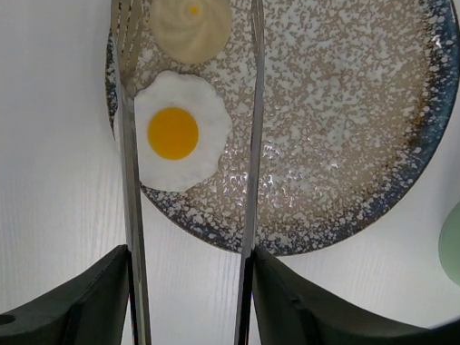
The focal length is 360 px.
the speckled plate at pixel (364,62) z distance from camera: 27.8 centimeters
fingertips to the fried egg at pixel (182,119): 15.2 centimeters
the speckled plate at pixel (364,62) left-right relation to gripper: right
